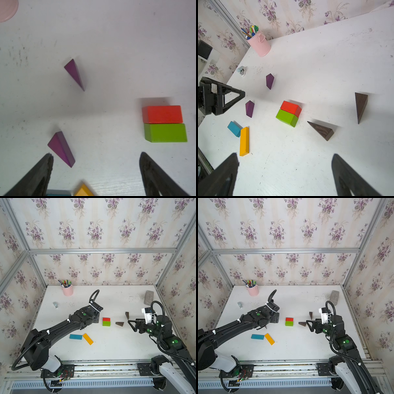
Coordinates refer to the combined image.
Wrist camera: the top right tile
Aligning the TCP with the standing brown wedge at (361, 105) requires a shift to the right.
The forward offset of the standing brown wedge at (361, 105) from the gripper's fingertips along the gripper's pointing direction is 6in.
